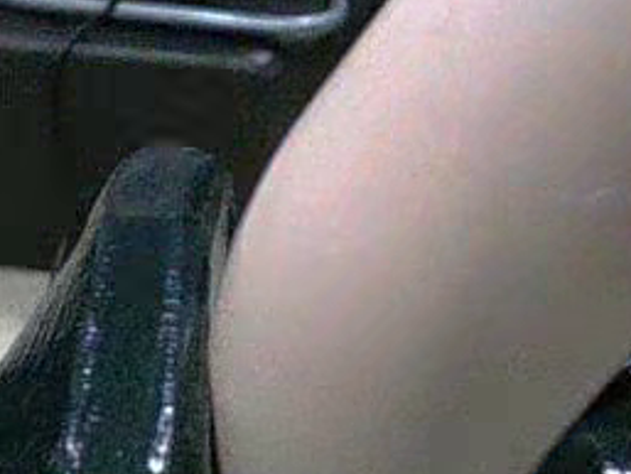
**How far away from the viewer does the point at (x=251, y=423) sit? Tell me briefly.**
Close to 6.4 cm.

**How far away from the viewer does the point at (x=236, y=431) sit? Tell me briefly.**
Close to 6.4 cm.

**How far away from the viewer does the point at (x=507, y=453) sit? Tell me briefly.**
Close to 6.2 cm.

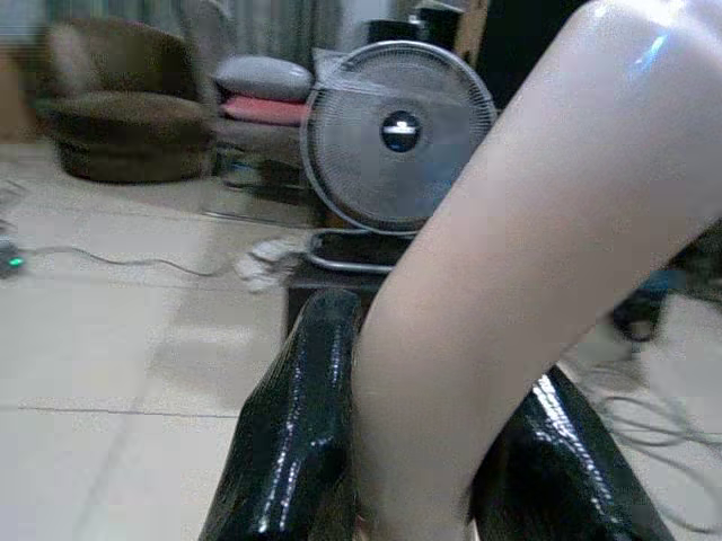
**How far away from the viewer does the point at (x=366, y=473) sit? Tell me briefly.**
Close to 6.7 cm.

**How far away from the viewer does the point at (x=439, y=133) sit? Tell me briefly.**
Close to 95.5 cm.

**How far away from the viewer does the point at (x=481, y=472) sit? Tell me briefly.**
Close to 6.4 cm.

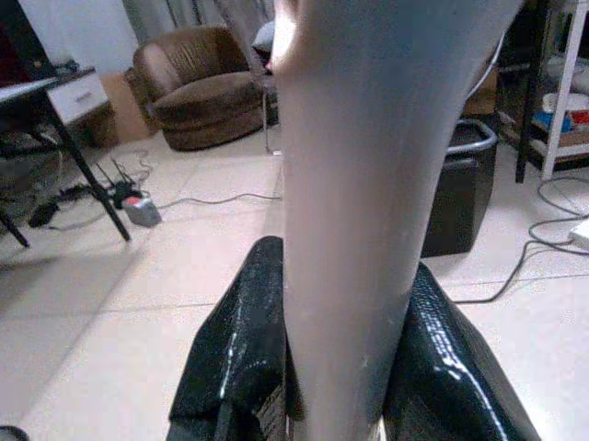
**How far away from the viewer does the point at (x=391, y=326) sit? Tell me briefly.**
Close to 6.0 cm.

**How far away from the viewer does the point at (x=473, y=174) sit? Tell me briefly.**
Close to 90.8 cm.

**How far away from the viewer does the point at (x=564, y=289) sit? Tell me briefly.**
Close to 88.2 cm.

